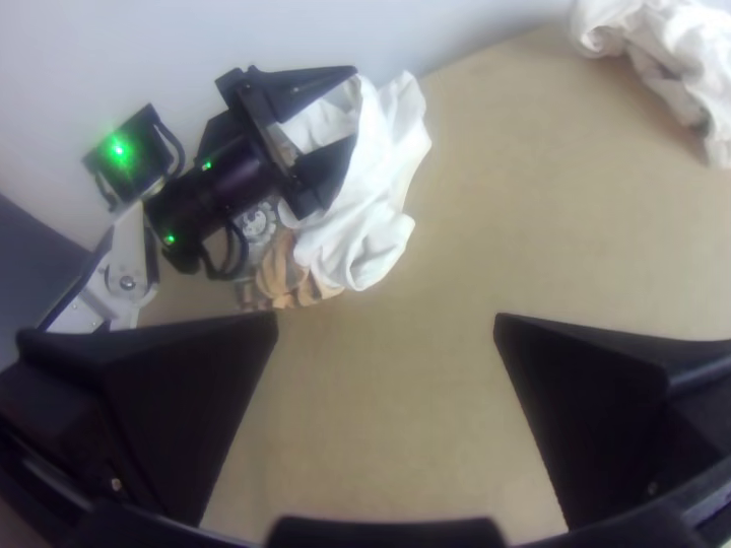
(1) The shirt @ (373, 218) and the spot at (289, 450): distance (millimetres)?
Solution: 260mm
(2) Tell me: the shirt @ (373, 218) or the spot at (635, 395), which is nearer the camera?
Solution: the spot at (635, 395)
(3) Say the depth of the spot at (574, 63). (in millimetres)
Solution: 284mm
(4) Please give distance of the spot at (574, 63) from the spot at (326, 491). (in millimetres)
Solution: 519mm
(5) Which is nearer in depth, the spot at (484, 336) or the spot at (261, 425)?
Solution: the spot at (484, 336)
